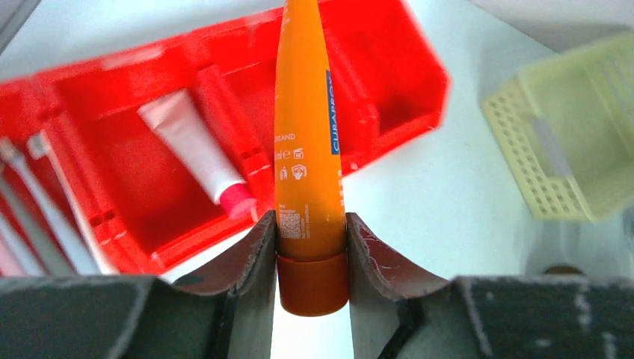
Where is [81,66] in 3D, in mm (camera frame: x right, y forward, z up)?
(-185, 247, 88)

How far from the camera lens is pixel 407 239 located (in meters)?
0.392

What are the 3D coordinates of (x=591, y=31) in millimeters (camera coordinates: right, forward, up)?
(446, 523, 244)

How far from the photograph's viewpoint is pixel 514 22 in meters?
0.543

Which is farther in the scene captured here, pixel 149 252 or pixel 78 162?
pixel 149 252

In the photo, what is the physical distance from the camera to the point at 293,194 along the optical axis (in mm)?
121

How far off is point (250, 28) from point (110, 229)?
0.213 m

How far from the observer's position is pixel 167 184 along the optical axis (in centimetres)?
32.0

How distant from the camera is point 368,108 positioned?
31.9cm

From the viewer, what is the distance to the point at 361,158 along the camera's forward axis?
1.147ft

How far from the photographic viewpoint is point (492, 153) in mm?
464

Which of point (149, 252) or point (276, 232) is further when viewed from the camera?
point (149, 252)

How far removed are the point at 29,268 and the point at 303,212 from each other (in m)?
0.248

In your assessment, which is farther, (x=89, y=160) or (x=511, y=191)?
(x=511, y=191)

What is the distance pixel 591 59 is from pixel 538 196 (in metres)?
0.298

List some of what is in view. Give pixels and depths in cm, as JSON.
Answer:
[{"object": "white tube", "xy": [191, 142], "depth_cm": 29.8}, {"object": "orange toothpaste tube", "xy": [305, 134], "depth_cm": 12.2}]

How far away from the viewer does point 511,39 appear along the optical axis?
1.752ft

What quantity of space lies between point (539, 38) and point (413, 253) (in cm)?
46.2
